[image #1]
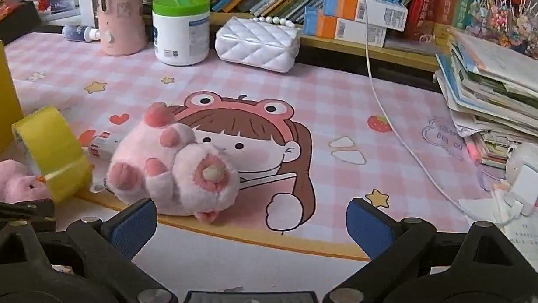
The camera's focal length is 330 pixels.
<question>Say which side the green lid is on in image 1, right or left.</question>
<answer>Left.</answer>
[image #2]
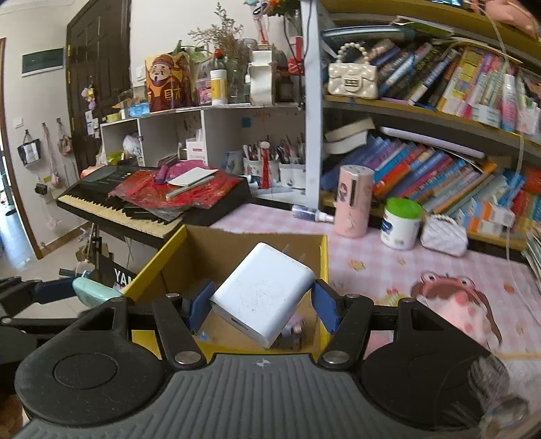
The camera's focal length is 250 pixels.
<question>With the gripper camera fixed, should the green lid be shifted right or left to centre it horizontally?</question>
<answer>Left.</answer>
